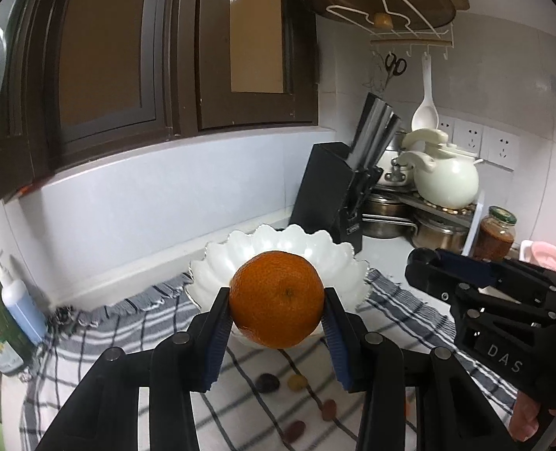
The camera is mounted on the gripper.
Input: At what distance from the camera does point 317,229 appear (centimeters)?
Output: 49.1 centimeters
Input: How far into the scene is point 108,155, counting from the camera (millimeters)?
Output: 340 millimeters
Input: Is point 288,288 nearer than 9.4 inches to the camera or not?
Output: yes
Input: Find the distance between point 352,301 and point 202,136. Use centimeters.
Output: 42.3 centimeters
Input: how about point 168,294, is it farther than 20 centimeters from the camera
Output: yes
